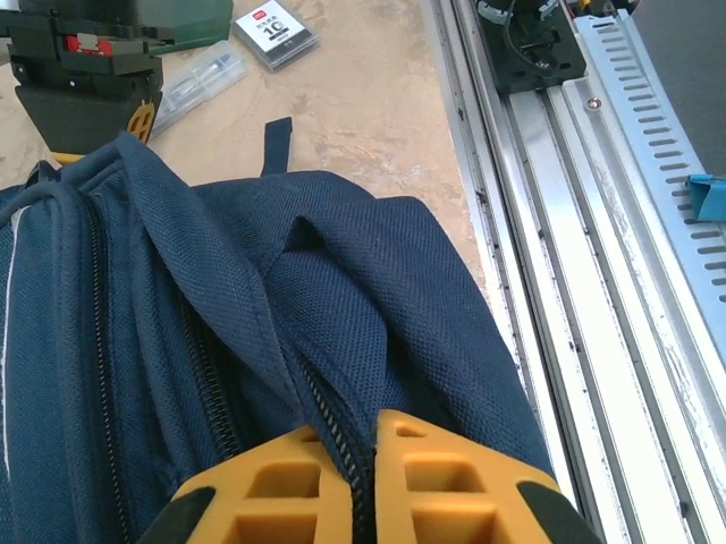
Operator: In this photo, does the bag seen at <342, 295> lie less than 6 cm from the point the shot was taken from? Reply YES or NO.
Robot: NO.
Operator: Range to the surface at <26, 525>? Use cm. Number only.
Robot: 9.9
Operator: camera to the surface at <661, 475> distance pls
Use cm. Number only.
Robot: 23.4
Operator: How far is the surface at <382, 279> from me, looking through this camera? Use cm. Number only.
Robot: 9.5
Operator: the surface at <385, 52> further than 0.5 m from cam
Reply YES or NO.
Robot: NO.
